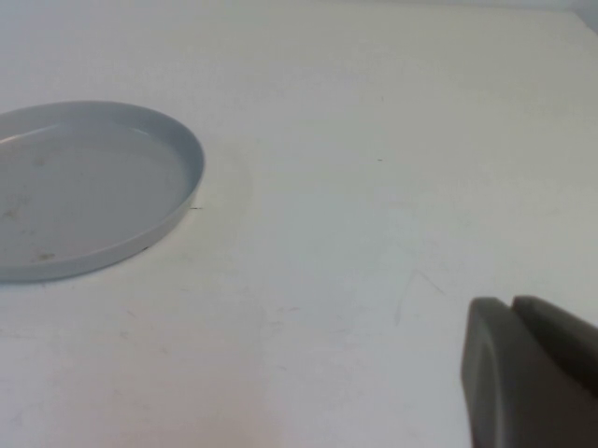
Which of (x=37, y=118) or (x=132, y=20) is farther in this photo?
(x=132, y=20)

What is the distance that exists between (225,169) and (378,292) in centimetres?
15.3

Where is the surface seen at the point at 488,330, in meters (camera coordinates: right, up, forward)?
(0.035, -0.017, 0.104)

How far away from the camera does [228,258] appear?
1.093 ft

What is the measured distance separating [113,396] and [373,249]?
0.167 meters

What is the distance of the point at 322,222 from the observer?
1.185 feet

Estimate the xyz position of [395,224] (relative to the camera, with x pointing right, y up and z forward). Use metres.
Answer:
(0.063, 0.008, 0.363)

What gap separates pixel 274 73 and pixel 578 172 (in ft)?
0.898

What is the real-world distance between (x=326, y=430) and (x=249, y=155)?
8.99 inches

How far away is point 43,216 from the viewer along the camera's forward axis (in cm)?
35.4

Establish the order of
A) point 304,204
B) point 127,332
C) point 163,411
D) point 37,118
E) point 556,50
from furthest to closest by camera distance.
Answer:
point 556,50
point 37,118
point 304,204
point 127,332
point 163,411

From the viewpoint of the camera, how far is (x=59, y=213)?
0.357 meters

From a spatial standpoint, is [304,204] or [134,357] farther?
[304,204]

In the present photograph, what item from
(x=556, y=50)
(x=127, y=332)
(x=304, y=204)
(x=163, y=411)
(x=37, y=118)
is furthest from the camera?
(x=556, y=50)

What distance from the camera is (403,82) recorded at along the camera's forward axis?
52.3 centimetres

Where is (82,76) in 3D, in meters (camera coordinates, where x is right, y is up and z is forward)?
(-0.191, 0.143, 0.509)

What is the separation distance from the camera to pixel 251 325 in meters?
0.294

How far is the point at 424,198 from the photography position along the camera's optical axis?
385 mm

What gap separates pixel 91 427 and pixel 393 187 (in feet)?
0.803

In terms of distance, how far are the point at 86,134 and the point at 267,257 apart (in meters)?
0.190

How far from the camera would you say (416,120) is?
18.42 inches

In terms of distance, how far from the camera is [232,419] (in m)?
0.252

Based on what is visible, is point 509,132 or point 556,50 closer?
point 509,132
